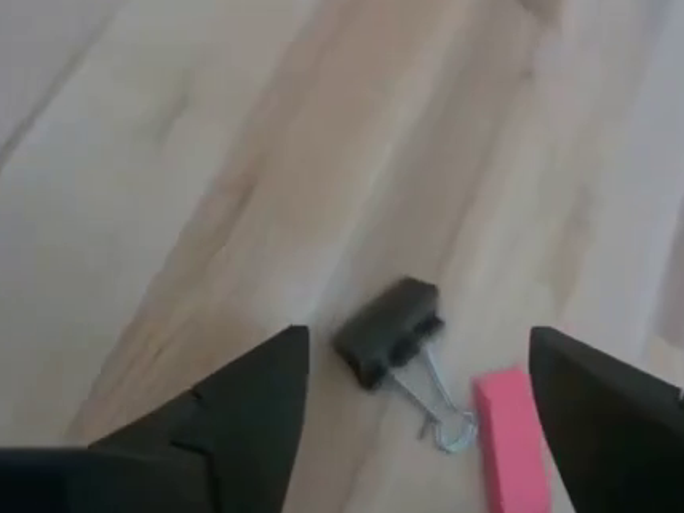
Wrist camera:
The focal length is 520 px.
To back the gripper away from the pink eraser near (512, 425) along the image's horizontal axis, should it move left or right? Left
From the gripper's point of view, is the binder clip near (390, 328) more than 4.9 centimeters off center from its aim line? No
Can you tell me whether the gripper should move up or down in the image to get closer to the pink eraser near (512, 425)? Down
